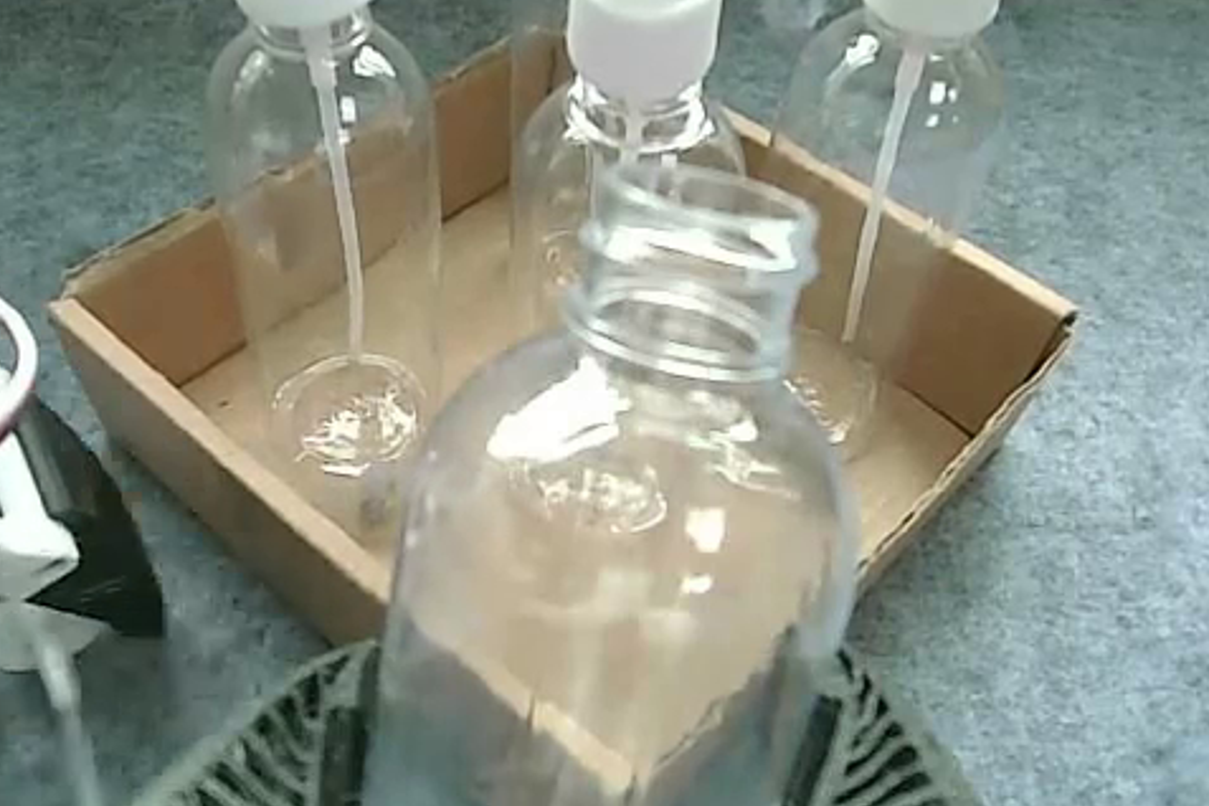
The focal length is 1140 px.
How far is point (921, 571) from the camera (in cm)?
25.2
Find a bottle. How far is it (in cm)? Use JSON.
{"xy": [320, 127], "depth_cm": 18.7}
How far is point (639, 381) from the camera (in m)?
0.101
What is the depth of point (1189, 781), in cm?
22.4
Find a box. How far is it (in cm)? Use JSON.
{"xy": [148, 318], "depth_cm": 25.0}
